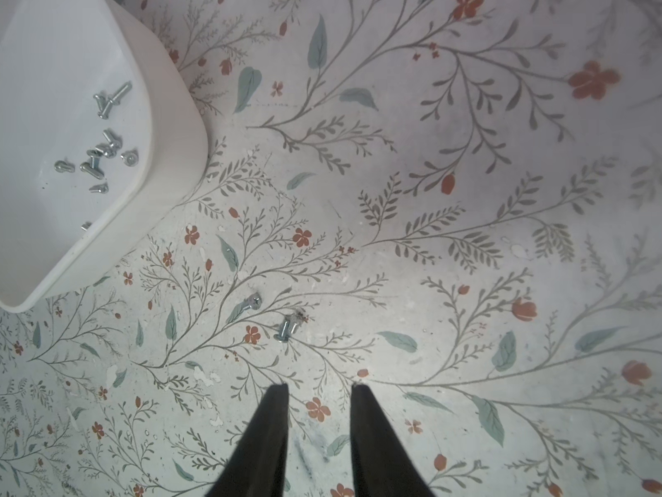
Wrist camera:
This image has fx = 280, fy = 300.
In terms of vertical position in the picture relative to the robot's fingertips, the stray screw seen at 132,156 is further up.
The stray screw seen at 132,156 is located 26.5 centimetres from the end effector's fingertips.
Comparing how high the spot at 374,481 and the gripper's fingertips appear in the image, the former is lower.
